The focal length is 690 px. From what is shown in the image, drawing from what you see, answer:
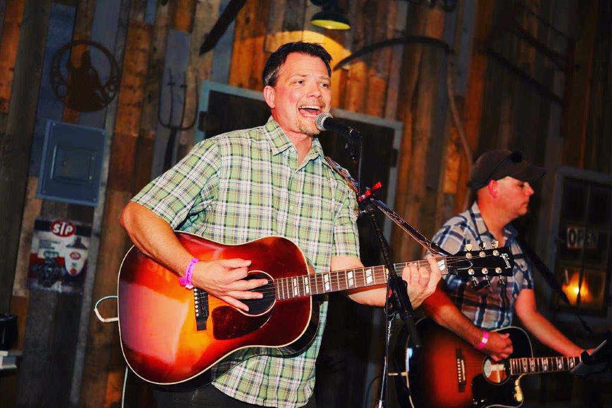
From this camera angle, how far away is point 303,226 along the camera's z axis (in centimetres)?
282

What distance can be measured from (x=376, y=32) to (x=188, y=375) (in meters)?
3.93

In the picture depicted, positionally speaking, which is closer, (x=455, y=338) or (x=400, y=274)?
(x=400, y=274)

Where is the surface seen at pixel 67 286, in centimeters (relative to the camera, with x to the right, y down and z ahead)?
(-166, 57, 479)

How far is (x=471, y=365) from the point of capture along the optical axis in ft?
12.8

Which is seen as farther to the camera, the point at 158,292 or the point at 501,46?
the point at 501,46

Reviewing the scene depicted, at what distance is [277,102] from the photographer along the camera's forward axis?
2.96m

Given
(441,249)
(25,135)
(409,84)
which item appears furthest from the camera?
(409,84)

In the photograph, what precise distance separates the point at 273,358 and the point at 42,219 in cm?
274

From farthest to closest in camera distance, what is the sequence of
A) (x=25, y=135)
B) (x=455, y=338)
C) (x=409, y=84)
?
(x=409, y=84) > (x=25, y=135) > (x=455, y=338)

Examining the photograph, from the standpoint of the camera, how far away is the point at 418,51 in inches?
233

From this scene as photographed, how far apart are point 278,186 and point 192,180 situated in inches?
14.5

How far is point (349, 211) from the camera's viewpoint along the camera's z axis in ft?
9.70

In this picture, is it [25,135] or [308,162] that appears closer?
[308,162]

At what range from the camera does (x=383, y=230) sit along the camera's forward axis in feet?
18.7

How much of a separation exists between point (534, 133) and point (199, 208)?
4513 millimetres

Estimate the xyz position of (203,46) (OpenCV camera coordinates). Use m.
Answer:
(-0.77, -1.18, 5.15)

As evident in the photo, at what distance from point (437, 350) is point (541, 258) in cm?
283

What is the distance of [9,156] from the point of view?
4.66m

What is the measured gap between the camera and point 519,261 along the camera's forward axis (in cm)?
430

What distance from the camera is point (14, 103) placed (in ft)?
15.4

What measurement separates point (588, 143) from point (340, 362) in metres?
3.27

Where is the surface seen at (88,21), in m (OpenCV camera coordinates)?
(-1.55, -1.30, 4.89)
